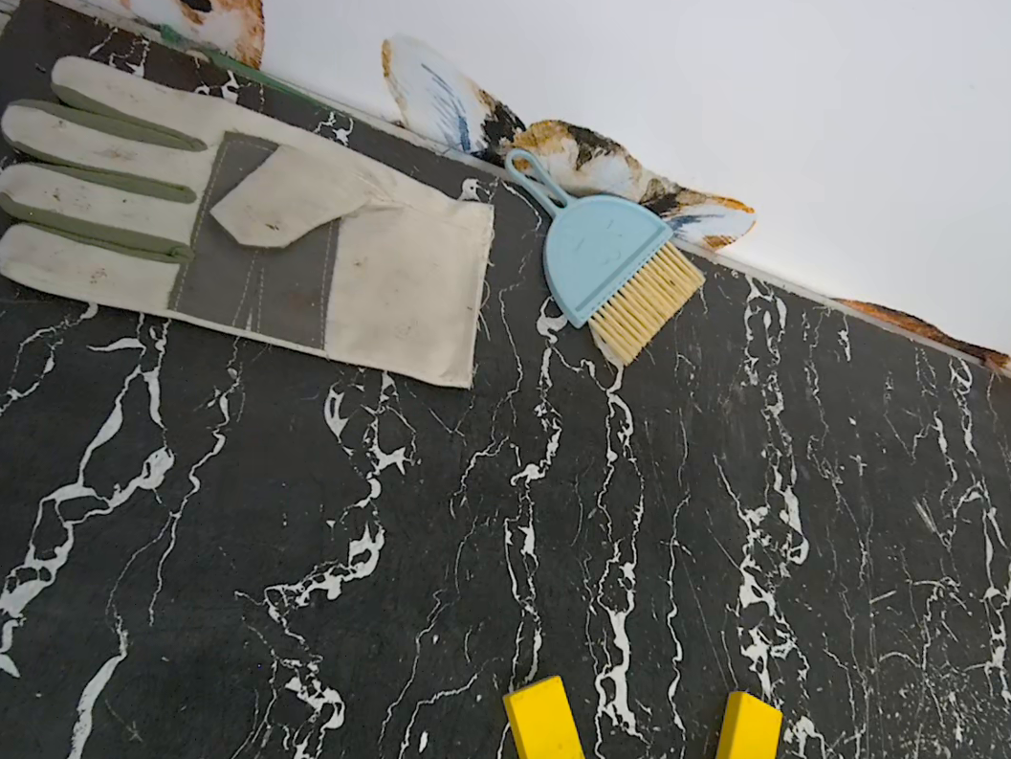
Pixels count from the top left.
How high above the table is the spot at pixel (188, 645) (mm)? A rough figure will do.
0 mm
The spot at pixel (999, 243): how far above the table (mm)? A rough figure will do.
81 mm
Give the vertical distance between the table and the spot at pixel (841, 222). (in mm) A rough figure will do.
43 mm
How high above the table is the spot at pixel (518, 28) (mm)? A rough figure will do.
72 mm
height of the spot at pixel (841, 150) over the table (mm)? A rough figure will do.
91 mm
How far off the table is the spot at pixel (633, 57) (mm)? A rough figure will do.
86 mm
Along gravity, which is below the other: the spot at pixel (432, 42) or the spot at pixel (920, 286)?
the spot at pixel (920, 286)
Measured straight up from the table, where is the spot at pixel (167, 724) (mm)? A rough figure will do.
0 mm
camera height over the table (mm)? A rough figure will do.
340 mm
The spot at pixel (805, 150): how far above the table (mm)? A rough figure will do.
80 mm
